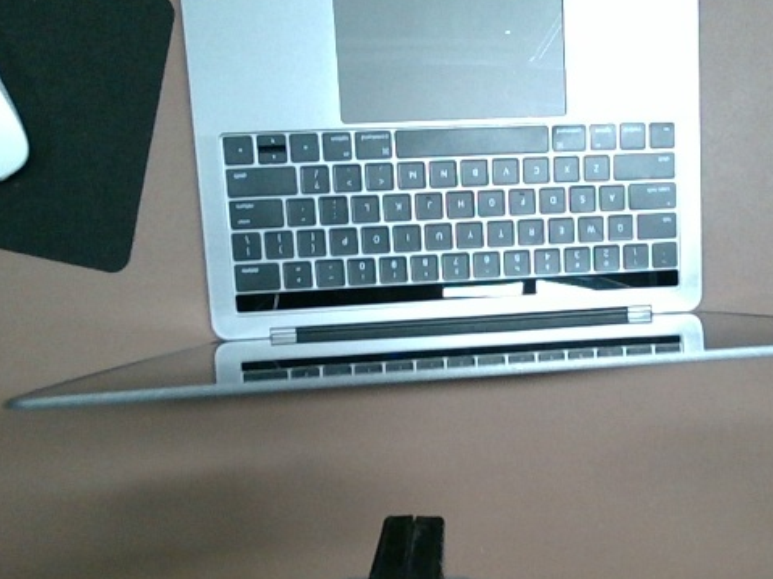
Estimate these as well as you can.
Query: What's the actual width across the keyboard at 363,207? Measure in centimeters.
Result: It measures about 9.1 cm.
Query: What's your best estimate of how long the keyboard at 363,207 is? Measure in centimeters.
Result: Around 26.8 cm, longest side.
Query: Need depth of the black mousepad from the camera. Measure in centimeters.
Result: The camera is 34.8 cm from the black mousepad.
